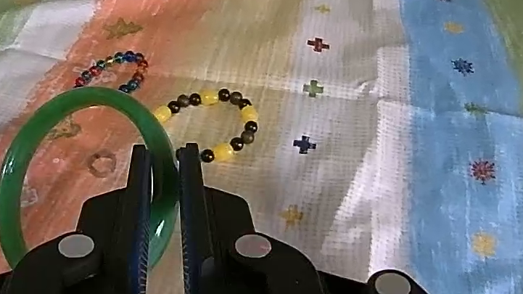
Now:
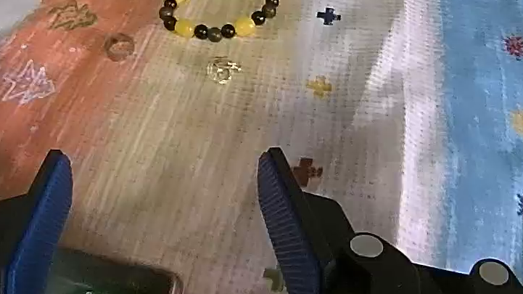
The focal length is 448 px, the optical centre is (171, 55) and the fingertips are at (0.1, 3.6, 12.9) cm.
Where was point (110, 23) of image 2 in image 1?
[93, 137]
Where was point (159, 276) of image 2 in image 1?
out of view
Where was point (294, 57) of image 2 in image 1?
[270, 186]
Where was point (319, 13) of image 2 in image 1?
[295, 141]
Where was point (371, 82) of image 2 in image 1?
[340, 212]
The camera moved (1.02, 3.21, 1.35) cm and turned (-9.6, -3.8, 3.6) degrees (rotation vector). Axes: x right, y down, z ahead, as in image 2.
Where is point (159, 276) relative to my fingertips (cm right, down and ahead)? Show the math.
Same point in image 1: out of view, so can't triangulate
Estimated depth ≈ 14.0 cm
Right of the camera ≈ -0.4 cm
Down from the camera ≈ 7.6 cm
From the fingertips = (right, down, depth) - fingertips = (-0.4, 7.6, 14.0) - (0.1, 3.6, 12.9) = (-0.5, 4.0, 1.1) cm
Is that point where the fingertips would close? no
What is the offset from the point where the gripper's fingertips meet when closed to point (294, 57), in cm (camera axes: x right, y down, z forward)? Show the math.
Same point in image 1: (270, 186)
Lens distortion: too large to triangulate
Estimated depth ≈ 27.6 cm
Right of the camera ≈ 7.8 cm
Down from the camera ≈ 0.2 cm
From the fingertips = (right, down, depth) - fingertips = (7.8, 0.2, 27.6) - (0.1, 3.6, 12.9) = (7.7, -3.4, 14.7) cm
Is that point where the fingertips would close? no
